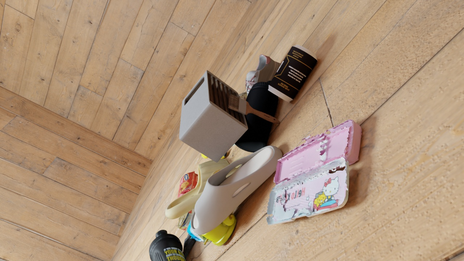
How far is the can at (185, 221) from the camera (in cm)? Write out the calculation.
Opposite edges: (192, 209), (185, 230)
Actual span across the line of sight ≈ 7.4 cm
Apparent span = √((192 − 185)² + (230 − 209)²) = 22 px
Focal length ≈ 330 px
Depth = focal length × actual span / apparent span = 330 × 7.4 / 22 = 111.0 cm
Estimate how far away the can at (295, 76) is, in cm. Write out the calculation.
Opposite edges: (307, 49), (278, 97)
Actual span across the line of sight ≈ 13.7 cm
Apparent span = √((307 − 278)² + (97 − 49)²) = 56 px
Depth = focal length × actual span / apparent span = 330 × 13.7 / 56 = 80.7 cm
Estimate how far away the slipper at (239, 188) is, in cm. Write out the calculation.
Opposite edges: (192, 230), (277, 147)
Actual span across the line of sight ≈ 26.4 cm
Apparent span = √((277 − 192)² + (230 − 147)²) = 119 px
Depth = focal length × actual span / apparent span = 330 × 26.4 / 119 = 73.2 cm
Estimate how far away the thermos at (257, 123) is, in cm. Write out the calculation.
Opposite edges: (267, 82), (249, 152)
Actual span across the line of sight ≈ 19.2 cm
Apparent span = √((267 − 249)² + (152 − 82)²) = 72 px
Depth = focal length × actual span / apparent span = 330 × 19.2 / 72 = 88.0 cm
